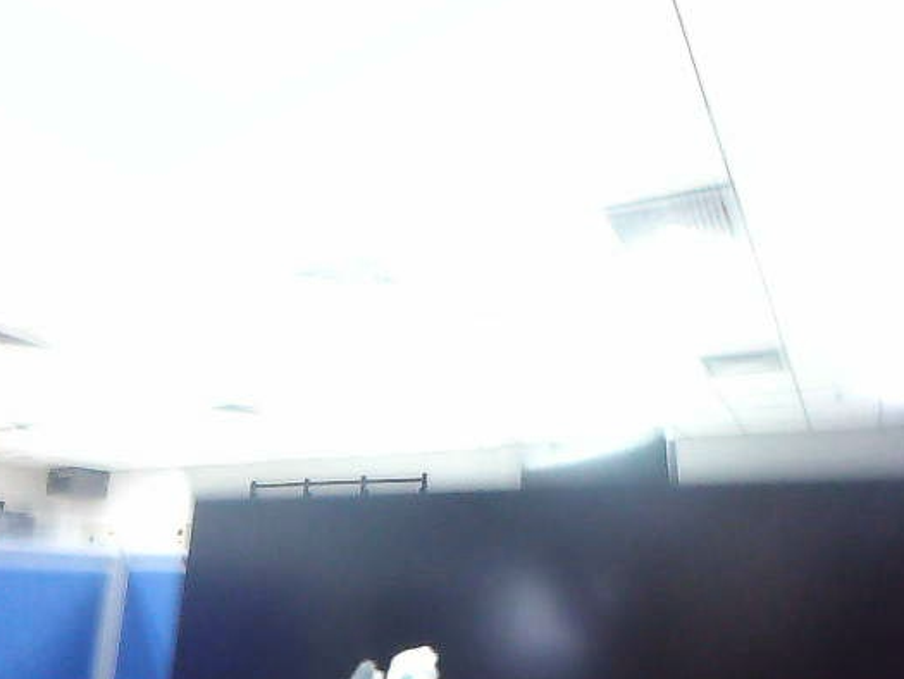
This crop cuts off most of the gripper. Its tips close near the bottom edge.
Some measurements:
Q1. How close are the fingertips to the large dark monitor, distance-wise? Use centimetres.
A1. 40.7 cm

